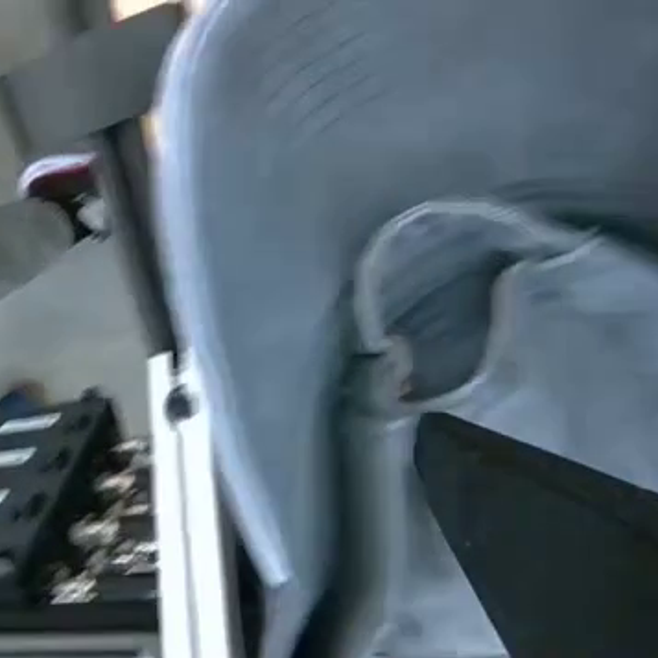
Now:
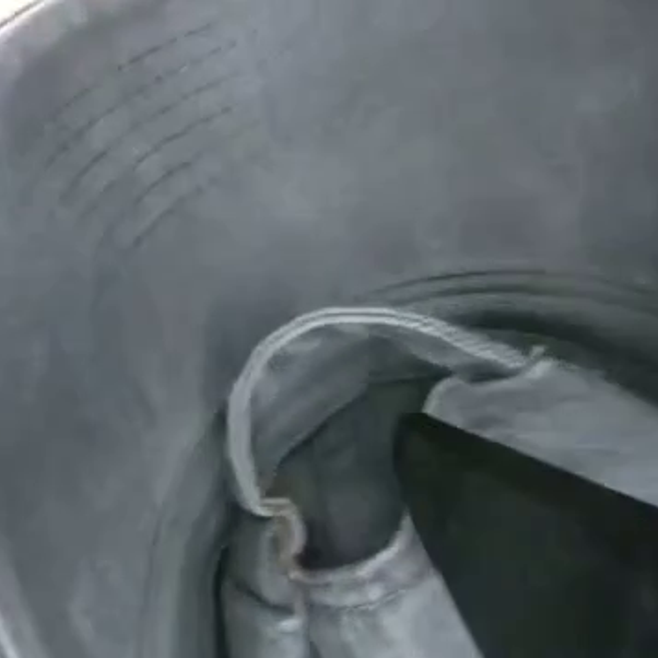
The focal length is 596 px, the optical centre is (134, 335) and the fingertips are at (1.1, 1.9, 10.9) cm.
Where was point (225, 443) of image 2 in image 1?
[354, 300]
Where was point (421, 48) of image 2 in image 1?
out of view
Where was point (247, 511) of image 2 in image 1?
[368, 349]
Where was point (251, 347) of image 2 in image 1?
[377, 229]
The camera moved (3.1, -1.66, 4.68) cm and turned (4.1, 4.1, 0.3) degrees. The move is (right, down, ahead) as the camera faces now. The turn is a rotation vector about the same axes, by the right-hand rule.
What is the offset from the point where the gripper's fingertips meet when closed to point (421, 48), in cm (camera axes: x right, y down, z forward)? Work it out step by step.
Same point in image 1: out of view, so can't triangulate
Depth by eye ~ 11.0 cm
Right of the camera = (x - centre x) * depth / focal length = (421 - 134) * 11.0 / 596 = 5.3 cm
Down from the camera = (y - centre y) * depth / focal length = (48 - 335) * 11.0 / 596 = -5.3 cm
Offset = (right, down, depth) - fingertips = (5.3, -5.3, 11.0) - (1.1, 1.9, 10.9) = (4.2, -7.2, 0.1) cm
Would closing now pinch that exact spot? no
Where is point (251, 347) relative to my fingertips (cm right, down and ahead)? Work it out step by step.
Same point in image 1: (377, 229)
Lens distortion: small
Corrected for the turn = (377, 229) rotated by (-4.1, -4.1, -0.3) degrees = (326, 274)
Disparity in x = 326 - 251 = 75 px
Pixels from centre = 326 - 134 = 192 px
Depth = (focal length * move right - pixels from centre * move ahead) / disparity = (596 * 3.1 - 192 * 4.68) / 75 = (1847.6 - 898.56) / 75 = 949.04 / 75 = 12.7 cm
Right of the camera = (x - centre x) * depth / focal length = (251 - 134) * 12.7 / 596 = 2.5 cm
Down from the camera = (y - centre y) * depth / focal length = (347 - 335) * 12.7 / 596 = 0.3 cm
Offset = (right, down, depth) - fingertips = (2.5, 0.3, 12.7) - (1.1, 1.9, 10.9) = (1.4, -1.6, 1.8) cm
Would closing now pinch that exact spot? no
